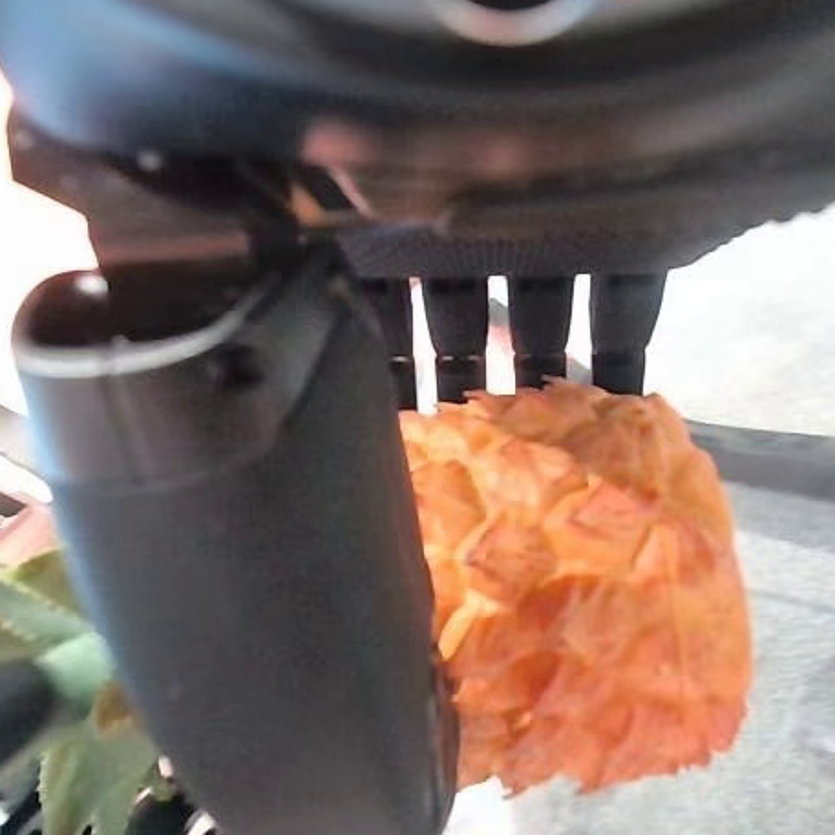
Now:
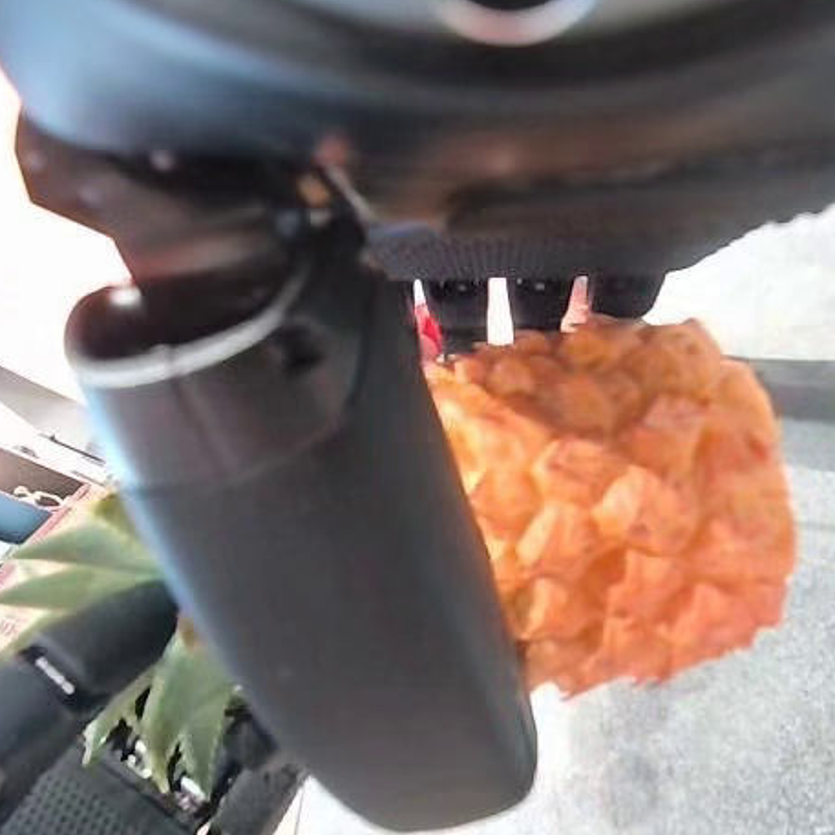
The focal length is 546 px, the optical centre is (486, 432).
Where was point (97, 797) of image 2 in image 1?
out of view
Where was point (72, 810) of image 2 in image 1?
out of view
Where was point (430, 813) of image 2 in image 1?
out of view
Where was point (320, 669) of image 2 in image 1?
on the gripper
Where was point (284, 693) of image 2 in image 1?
on the gripper
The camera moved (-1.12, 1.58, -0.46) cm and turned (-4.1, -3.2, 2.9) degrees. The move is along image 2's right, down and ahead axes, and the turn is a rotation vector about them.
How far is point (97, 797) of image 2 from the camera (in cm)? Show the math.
Same point in image 1: out of view, so can't triangulate
Estimated depth ≈ 14.6 cm
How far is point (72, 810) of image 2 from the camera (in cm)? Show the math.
Same point in image 1: out of view, so can't triangulate
Estimated depth ≈ 14.4 cm
